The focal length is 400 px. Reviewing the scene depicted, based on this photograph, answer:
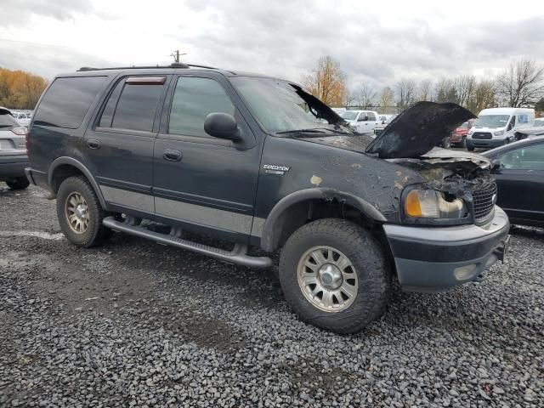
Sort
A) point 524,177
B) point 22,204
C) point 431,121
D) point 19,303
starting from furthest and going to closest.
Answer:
point 22,204
point 524,177
point 19,303
point 431,121

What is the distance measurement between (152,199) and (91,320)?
1.29 m

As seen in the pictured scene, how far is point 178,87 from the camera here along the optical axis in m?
3.88

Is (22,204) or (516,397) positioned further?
(22,204)

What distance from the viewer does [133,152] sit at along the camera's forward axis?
13.1 feet

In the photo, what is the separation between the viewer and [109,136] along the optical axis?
4.21 m

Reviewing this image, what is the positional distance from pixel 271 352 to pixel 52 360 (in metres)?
1.45

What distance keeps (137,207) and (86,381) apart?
2011 millimetres

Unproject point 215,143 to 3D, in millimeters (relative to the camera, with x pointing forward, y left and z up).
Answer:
(3494, 493, 530)

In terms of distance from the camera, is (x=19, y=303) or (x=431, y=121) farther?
(x=19, y=303)

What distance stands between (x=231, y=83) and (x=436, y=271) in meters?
2.28

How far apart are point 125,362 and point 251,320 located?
994mm

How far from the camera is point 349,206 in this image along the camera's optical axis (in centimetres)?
312

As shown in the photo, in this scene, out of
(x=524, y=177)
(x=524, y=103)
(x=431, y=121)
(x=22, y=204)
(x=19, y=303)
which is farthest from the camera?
(x=524, y=103)

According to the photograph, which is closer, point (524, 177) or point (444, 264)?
point (444, 264)

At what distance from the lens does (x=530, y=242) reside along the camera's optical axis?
5508mm

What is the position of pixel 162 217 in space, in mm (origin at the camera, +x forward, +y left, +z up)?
(3979, 1084, -131)

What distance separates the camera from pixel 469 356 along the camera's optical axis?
2.80m

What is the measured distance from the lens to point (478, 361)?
2.74 meters

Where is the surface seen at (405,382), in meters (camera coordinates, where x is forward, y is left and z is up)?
(2.52, -0.84, -1.12)

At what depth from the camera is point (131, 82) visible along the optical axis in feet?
13.9

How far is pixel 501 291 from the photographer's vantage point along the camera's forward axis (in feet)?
12.7

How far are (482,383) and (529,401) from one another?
10.0 inches
